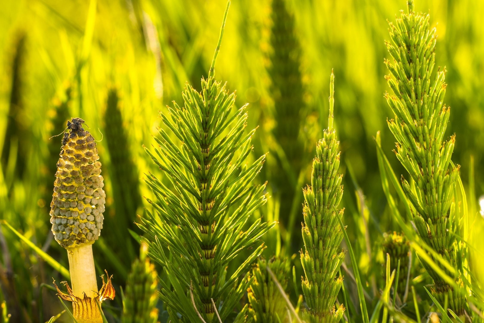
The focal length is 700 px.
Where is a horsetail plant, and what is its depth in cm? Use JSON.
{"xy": [120, 173], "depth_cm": 39.7}
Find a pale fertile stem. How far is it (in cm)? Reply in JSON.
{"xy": [82, 271], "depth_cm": 26.1}
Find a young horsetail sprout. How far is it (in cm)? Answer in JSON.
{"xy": [397, 255], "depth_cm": 30.2}
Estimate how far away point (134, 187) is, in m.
0.401
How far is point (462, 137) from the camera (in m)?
0.469
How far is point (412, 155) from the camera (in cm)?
25.1
